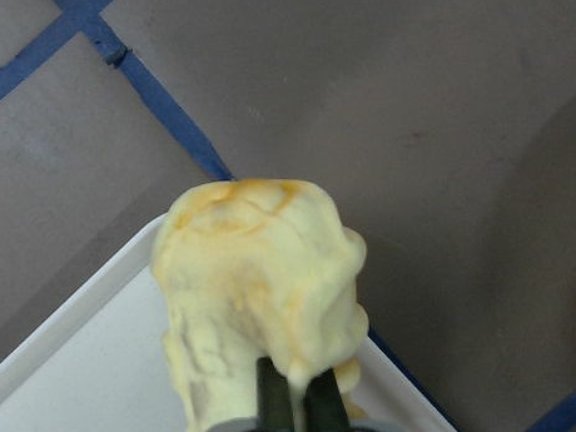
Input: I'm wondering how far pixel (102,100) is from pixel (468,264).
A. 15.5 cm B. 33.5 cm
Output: A. 15.5 cm
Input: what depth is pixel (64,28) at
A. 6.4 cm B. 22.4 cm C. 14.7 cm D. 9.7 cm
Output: B. 22.4 cm
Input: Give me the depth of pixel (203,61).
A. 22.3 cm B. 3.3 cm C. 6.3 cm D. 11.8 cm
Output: A. 22.3 cm
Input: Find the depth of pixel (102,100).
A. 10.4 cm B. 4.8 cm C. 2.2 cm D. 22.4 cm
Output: D. 22.4 cm
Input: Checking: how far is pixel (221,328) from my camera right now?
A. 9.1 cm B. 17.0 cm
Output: B. 17.0 cm
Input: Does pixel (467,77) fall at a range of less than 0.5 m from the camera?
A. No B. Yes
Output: B. Yes
